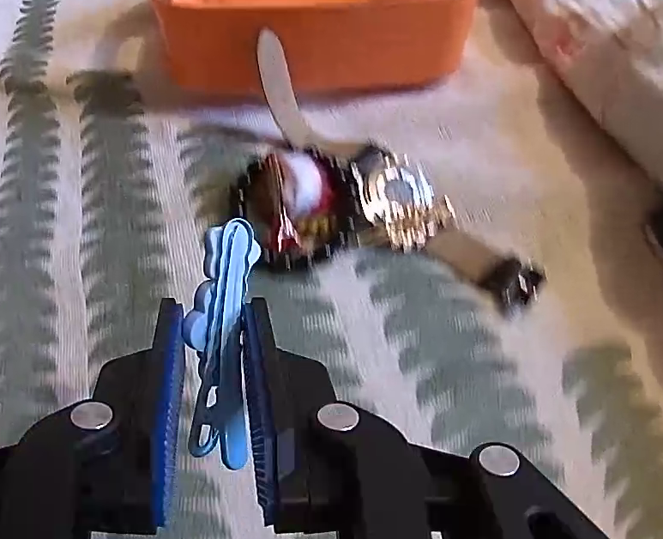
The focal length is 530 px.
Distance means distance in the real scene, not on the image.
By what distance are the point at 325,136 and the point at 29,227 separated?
178 millimetres

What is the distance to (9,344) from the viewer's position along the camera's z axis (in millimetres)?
224

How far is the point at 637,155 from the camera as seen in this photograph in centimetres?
26.9

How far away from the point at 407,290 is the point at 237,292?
124 millimetres

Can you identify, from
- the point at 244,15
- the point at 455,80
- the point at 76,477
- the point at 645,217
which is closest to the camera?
the point at 76,477

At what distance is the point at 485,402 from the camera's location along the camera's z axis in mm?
206

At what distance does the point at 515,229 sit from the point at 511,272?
0.036 meters

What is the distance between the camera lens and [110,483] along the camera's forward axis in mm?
69

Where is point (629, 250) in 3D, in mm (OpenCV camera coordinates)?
(167, -3, 263)

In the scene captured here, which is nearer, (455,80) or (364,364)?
(364,364)

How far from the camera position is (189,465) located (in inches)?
7.38

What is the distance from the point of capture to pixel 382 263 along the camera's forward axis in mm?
243

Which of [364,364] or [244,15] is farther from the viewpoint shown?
[244,15]

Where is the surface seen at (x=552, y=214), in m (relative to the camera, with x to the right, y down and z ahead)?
(0.119, -0.025, 0.265)

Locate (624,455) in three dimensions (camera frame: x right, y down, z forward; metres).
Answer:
(0.131, 0.084, 0.197)

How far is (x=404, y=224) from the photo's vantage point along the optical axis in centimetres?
25.1

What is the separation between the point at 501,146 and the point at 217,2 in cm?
23.8

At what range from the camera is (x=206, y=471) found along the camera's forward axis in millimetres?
187

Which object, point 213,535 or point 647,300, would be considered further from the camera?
point 647,300

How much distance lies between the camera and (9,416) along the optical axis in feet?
0.665

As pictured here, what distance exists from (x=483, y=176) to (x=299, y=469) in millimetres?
231

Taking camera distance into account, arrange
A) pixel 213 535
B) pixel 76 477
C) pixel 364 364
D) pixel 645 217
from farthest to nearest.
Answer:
pixel 645 217, pixel 364 364, pixel 213 535, pixel 76 477

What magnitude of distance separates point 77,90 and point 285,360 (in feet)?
0.971
